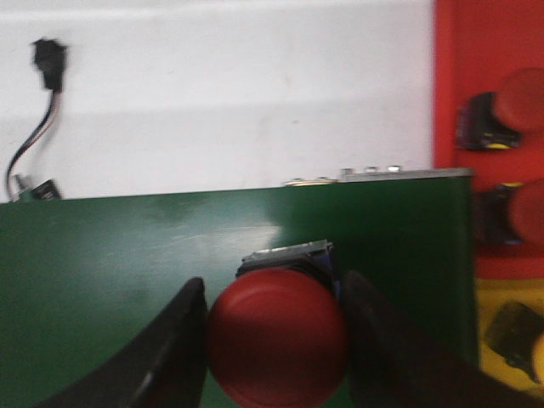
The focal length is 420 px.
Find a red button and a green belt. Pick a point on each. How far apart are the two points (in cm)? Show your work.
Red button: pixel (277, 336), depth ≈ 9.7 cm
Green belt: pixel (128, 254), depth ≈ 25.5 cm
Gap in the image plane ≈ 8.7 cm
Depth gap = 25.5 − 9.7 = 15.8 cm
Distance = √(gap in the image plane² + depth gap²) = √(8.7² + 15.8²) = 18.0 cm
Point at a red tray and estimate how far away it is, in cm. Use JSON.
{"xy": [484, 50], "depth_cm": 31.5}
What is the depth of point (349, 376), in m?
0.10
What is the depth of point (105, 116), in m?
0.34
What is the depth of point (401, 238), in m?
0.24
